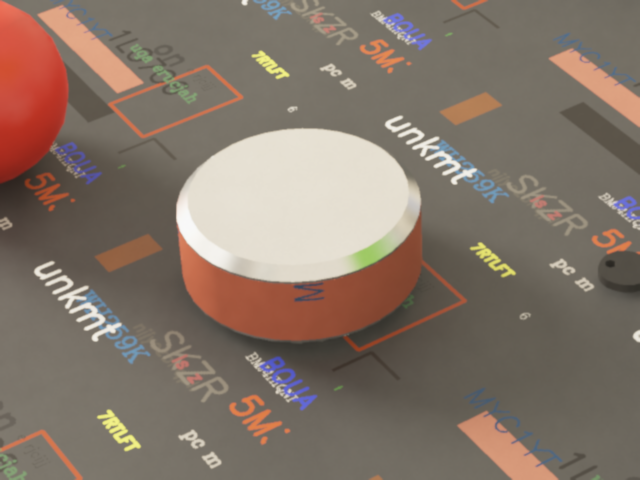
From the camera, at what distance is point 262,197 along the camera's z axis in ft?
2.563

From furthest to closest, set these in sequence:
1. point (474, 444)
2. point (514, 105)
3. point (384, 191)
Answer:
point (514, 105) > point (384, 191) > point (474, 444)

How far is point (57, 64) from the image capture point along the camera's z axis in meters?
0.833

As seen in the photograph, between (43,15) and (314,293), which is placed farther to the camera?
(43,15)

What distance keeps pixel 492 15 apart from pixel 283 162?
0.168 m

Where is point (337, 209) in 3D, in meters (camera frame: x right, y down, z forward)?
(0.006, -0.010, 0.774)

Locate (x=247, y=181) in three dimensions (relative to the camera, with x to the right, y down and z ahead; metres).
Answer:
(-0.025, -0.020, 0.789)

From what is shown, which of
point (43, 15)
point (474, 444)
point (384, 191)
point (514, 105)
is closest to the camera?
point (474, 444)

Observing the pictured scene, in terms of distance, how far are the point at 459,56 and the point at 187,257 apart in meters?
0.182

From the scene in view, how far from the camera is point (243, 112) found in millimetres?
881

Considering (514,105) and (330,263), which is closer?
(330,263)

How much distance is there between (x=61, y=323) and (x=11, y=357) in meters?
0.023

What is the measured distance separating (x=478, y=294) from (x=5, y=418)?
170 millimetres

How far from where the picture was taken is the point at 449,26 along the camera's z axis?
92.2 cm

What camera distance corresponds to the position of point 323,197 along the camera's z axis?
78.0 centimetres

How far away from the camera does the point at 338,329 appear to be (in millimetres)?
767

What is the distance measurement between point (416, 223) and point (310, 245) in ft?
0.131

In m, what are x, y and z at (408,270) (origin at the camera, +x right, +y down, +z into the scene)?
(0.031, 0.011, 0.777)

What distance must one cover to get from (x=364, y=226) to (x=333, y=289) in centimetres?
2.6

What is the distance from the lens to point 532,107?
87.5 centimetres

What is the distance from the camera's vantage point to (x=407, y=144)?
0.860m

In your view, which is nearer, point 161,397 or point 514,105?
point 161,397

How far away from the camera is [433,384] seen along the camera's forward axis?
0.755 m
